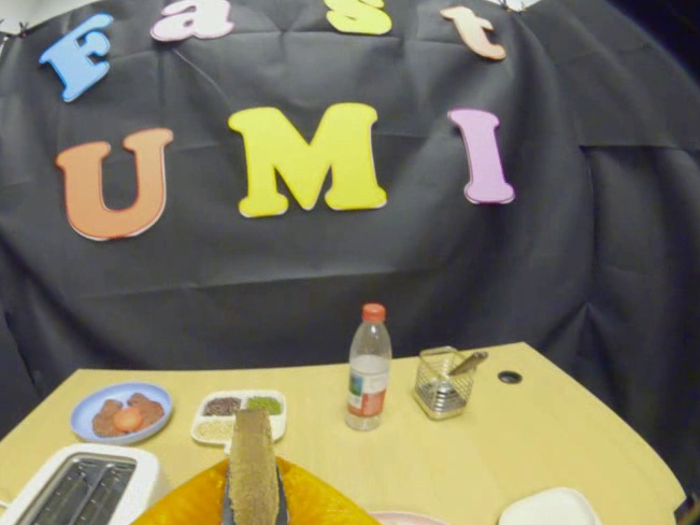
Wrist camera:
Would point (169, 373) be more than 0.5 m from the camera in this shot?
yes
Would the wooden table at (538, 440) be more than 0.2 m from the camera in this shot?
yes
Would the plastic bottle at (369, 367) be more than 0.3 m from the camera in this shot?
yes
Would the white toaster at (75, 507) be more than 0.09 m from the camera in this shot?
yes
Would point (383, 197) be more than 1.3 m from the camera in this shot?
no
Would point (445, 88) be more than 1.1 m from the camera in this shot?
no
